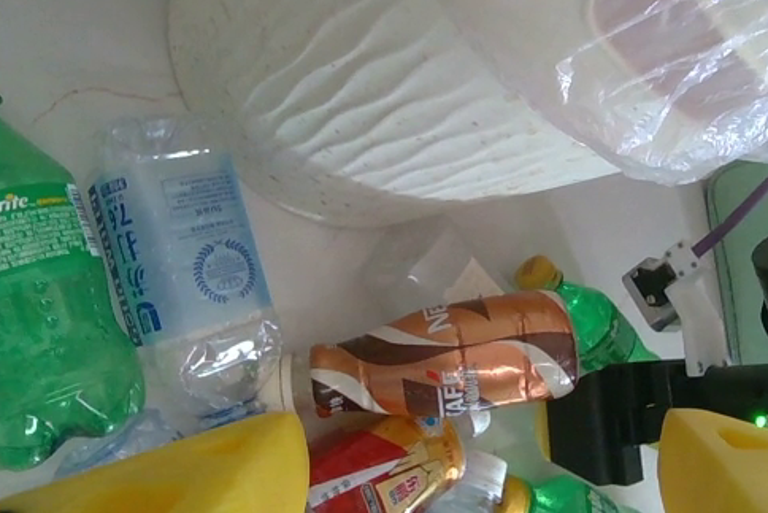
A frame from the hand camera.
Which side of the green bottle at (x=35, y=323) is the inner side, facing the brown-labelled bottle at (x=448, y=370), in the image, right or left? right
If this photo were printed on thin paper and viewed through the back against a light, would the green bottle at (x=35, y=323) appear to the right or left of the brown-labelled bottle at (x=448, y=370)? right
